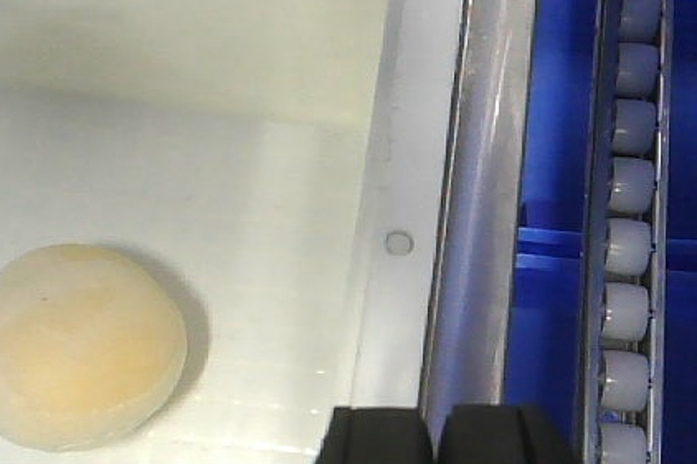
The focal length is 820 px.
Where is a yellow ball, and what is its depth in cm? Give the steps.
Location: (75, 345)
Endpoints: (88, 245), (88, 449)
Size in pixels = 449 - 245 = 204 px
Actual size ≈ 8.8 cm
Depth = focal length * actual size / size in pixels = 820 * 8.8 / 204 = 35.4 cm
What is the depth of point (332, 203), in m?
0.41
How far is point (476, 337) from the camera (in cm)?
37.7
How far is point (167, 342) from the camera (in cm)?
35.5
